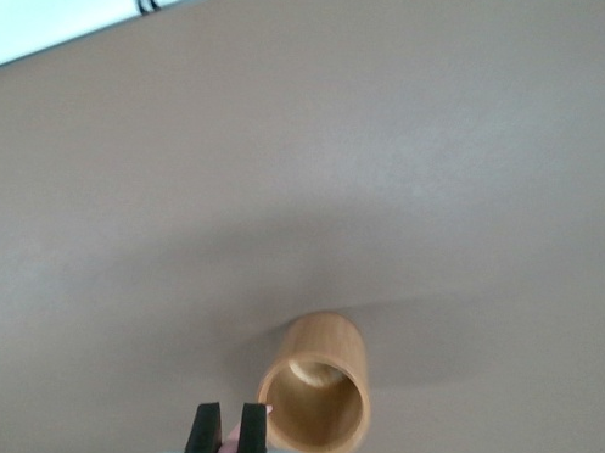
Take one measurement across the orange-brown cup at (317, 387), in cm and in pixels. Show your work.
Actual size: about 8.1 cm
Opposite edges: (258, 393), (367, 383)
Size in the image = sqrt((367 - 258)^2 + (393 - 383)^2) = 109 px
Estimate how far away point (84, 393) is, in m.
0.512
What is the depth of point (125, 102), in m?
0.464
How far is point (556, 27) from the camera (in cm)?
39.5
